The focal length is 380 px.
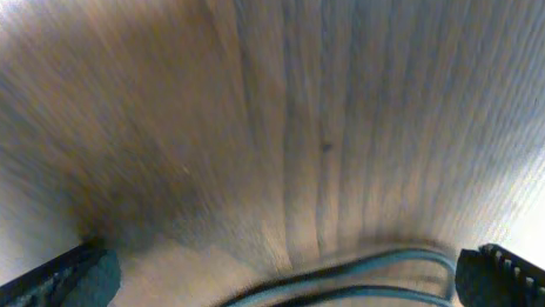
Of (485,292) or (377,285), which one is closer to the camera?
(485,292)

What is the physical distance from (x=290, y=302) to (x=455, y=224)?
2.89 inches

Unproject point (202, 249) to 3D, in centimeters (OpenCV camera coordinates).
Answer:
(-2.0, 2.8, 11.2)

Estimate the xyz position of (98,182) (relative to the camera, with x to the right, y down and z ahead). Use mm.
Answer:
(-37, 6, 83)

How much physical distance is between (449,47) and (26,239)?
0.10 m

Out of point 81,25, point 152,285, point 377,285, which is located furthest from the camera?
point 377,285

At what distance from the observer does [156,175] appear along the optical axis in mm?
86

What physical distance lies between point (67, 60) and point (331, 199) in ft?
0.25

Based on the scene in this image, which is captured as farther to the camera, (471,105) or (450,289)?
(450,289)

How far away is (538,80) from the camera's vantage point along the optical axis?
0.10m

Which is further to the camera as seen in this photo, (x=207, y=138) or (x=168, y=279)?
(x=168, y=279)

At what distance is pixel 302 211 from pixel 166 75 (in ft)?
0.20

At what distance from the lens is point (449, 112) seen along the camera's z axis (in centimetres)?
10.0

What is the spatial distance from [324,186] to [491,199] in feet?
0.27

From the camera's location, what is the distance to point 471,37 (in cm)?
8.3

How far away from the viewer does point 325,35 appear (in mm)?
72

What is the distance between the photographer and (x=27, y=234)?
0.09m

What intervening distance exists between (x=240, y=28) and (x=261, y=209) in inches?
2.16

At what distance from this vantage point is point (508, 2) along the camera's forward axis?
79mm

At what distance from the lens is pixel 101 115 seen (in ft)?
0.23

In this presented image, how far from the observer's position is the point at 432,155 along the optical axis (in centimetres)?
11.2

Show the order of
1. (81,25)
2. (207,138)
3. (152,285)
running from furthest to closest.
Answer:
1. (152,285)
2. (207,138)
3. (81,25)

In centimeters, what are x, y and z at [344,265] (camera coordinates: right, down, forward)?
(2.8, 4.3, 14.8)
